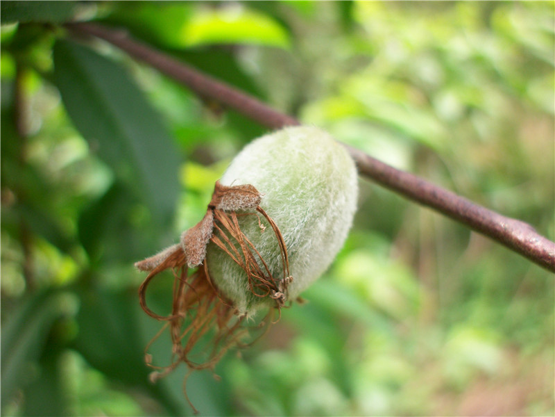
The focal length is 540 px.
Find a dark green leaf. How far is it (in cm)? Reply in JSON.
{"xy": [119, 125], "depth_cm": 8.7}
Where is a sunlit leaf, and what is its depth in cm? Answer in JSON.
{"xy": [234, 28], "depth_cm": 11.5}
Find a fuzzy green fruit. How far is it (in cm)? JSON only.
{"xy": [294, 207], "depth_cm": 6.1}
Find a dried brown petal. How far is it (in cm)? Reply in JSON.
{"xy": [198, 240], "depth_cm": 6.0}
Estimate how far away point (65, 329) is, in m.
0.110
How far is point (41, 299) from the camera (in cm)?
10.2
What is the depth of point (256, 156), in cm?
6.4
